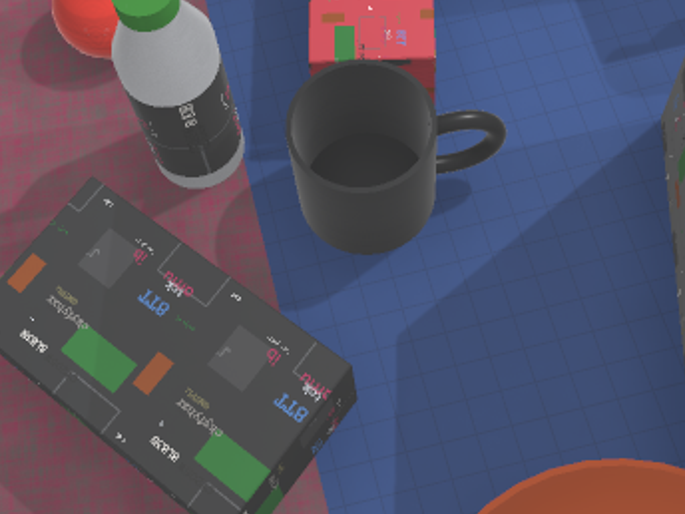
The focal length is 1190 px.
- Would you say the mug at pixel (371, 146) sits under 40 inches away from the camera? Return a boolean.
= true
- Would you say the spot at (251, 461) sits under 49 inches away from the camera? Return a boolean.
= true
- Would you say the spot at (48, 244) sits under 50 inches away from the camera? Return a boolean.
= true
- Would you say the spot at (110, 385) sits under 45 inches away from the camera? Return a boolean.
= true
- Would you say the spot at (586, 465) sits under 29 inches away from the camera? Return a boolean.
= true
